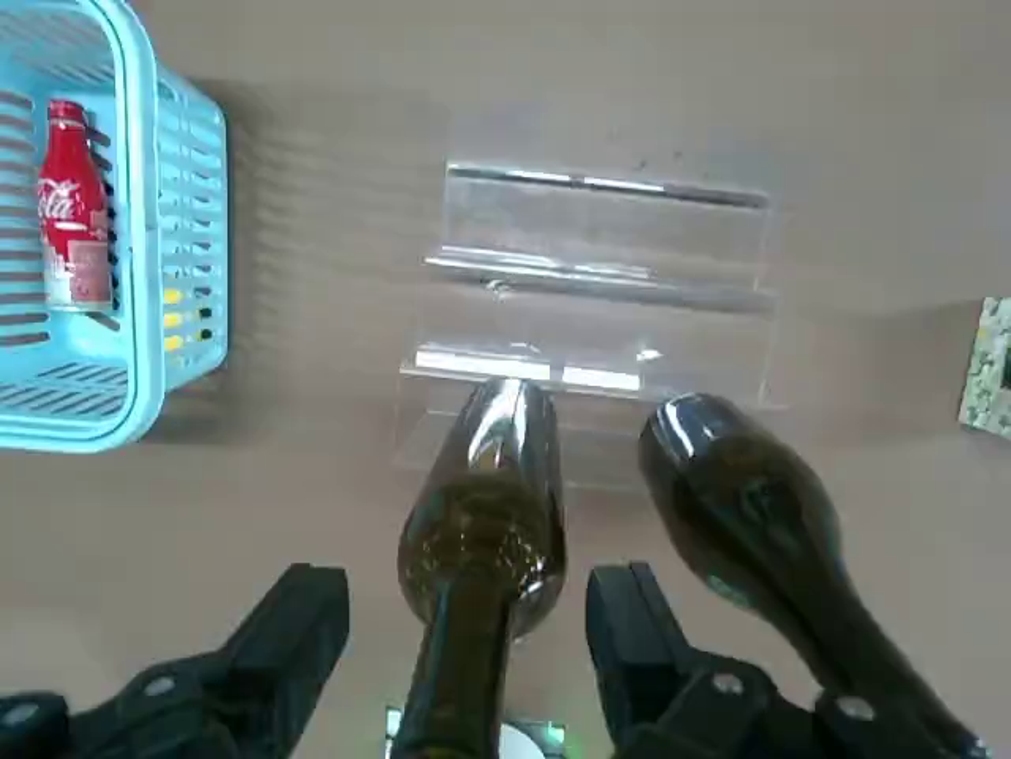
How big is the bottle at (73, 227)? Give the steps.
True size ≈ 18.4 cm
Edges: (68, 101), (77, 311)
Apparent size = √((77 − 68)² + (311 − 101)²) = 210 px
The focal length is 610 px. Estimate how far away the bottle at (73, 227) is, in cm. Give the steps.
Distance from the camera = focal length × true size / apparent size = 610 × 18.4 / 210 = 53.4 cm
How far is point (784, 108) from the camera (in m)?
0.536
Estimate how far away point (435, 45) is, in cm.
54.0
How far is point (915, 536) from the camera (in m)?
0.607
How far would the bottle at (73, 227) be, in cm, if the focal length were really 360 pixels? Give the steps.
Distance from the camera = focal length × true size / apparent size = 360 × 18.4 / 210 = 31.5 cm
